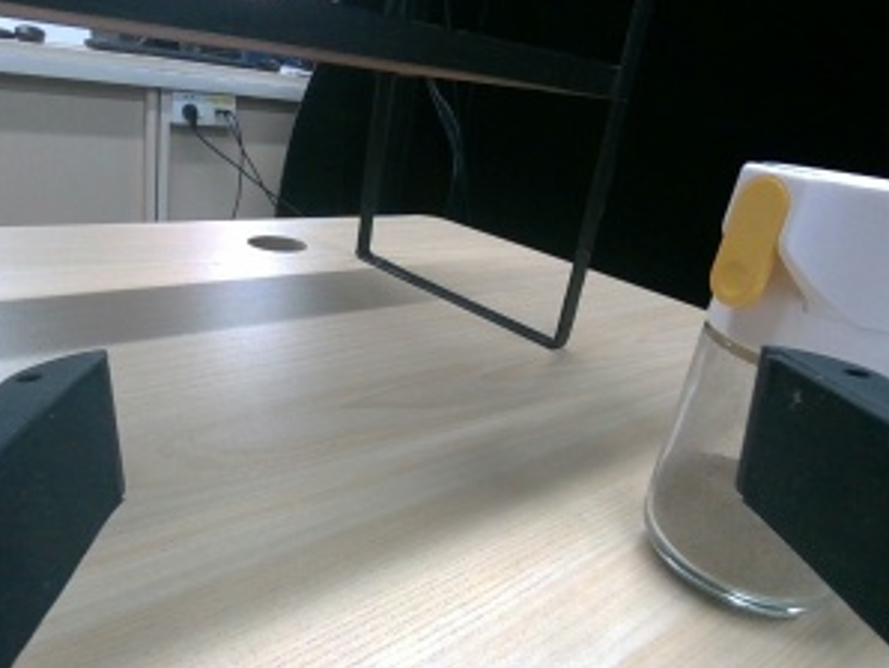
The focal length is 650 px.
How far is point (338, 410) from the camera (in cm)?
32.6
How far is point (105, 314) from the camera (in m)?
0.41
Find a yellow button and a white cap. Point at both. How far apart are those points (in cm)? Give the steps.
Yellow button: pixel (759, 207), depth ≈ 17.9 cm
White cap: pixel (857, 275), depth ≈ 17.1 cm
Gap across the image ≈ 2.9 cm
Depth gap = 17.9 - 17.1 = 0.8 cm
Total distance = sqrt(gap across the image^2 + depth gap^2) = sqrt(2.9^2 + 0.8^2) = 3.0 cm
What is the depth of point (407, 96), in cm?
162.7
